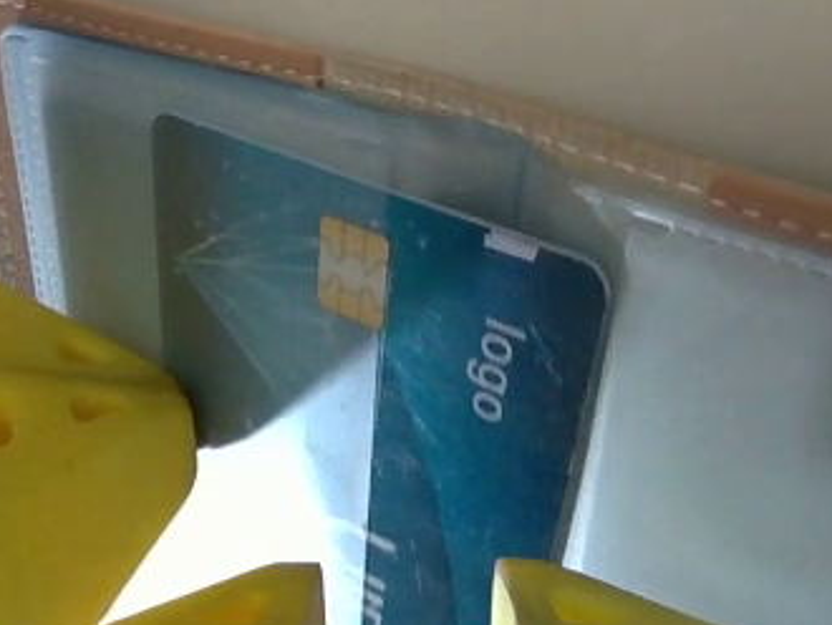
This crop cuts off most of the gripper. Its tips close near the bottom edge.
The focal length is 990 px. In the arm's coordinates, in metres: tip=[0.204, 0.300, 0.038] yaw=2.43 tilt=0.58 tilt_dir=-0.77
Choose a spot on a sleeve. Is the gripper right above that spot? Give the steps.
Sleeve: pixel (477, 384)
Where the gripper would land: (512, 496)
Gap right in the image ≈ -0.005 m
Gap up in the image ≈ 0.012 m
Image right, in the arm's axes = (cos(yaw), sin(yaw)) = (cos(2.43), sin(2.43)) = (-0.757, 0.653)
Image up, in the arm's axes = (-sin(yaw), cos(yaw)) = (-0.653, -0.757)
Move = gap right × image right + gap up × image up = -0.005 × (-0.757, 0.653) + 0.012 × (-0.653, -0.757) = (-0.004, -0.012) m
Goal = tip + move = (0.204, 0.300) + (-0.004, -0.012) = (0.200, 0.288) m
Distance to move = √((-0.004)² + (-0.012)²) = 0.013 m
Lined up (within 0.02 m)? 0.013 < 0.02, so yes
